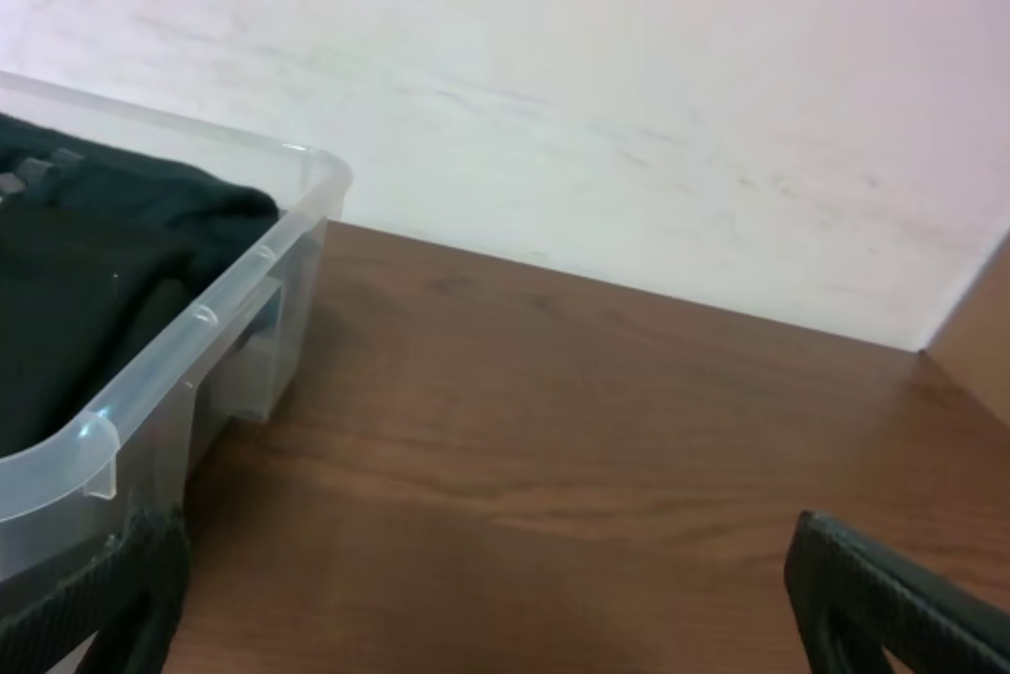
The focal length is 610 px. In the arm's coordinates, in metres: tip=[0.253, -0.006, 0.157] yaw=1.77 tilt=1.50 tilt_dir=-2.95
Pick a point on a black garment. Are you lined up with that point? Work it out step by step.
Black garment: pixel (45, 291)
Spot straight below the gripper: below the image
Error right in the image ≈ -0.130 m
Error up in the image ≈ 0.096 m
Image right, in the arm's axes = (cos(yaw), sin(yaw)) = (cos(1.77), sin(1.77)) = (-0.198, 0.980)
Image up, in the arm's axes = (-sin(yaw), cos(yaw)) = (-0.980, -0.198)
Move = error right × image right + error up × image up = -0.130 × (-0.198, 0.980) + 0.096 × (-0.980, -0.198) = (-0.068, -0.146) m
New position = tip + move = (0.253, -0.006) + (-0.068, -0.146) = (0.185, -0.152) m
Distance to move = √((-0.068)² + (-0.146)²) = 0.161 m
Lined up (within 0.02 m)? 0.161 ≥ 0.02, so no
